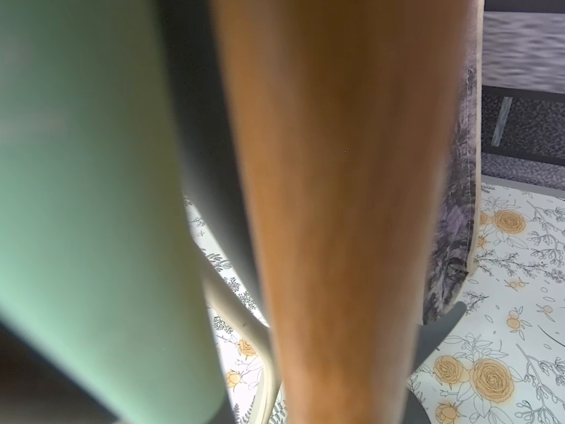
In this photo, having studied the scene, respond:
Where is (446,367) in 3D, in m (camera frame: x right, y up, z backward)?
(0.169, -0.149, -0.305)

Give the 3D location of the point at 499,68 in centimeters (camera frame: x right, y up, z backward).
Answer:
(28.1, 17.2, -39.8)

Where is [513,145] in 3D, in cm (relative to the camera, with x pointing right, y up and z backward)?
(33.9, 9.1, -44.3)

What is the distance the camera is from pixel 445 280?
339 millimetres

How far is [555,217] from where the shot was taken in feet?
1.264

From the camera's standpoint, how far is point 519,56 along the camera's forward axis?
0.378 metres

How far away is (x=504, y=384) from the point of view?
28.0 cm

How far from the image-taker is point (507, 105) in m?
0.416

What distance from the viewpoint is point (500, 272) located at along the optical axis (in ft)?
1.166

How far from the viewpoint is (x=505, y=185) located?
0.450 meters

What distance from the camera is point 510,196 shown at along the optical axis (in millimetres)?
425

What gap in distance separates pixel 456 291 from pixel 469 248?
0.159ft

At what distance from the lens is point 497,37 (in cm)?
38.1
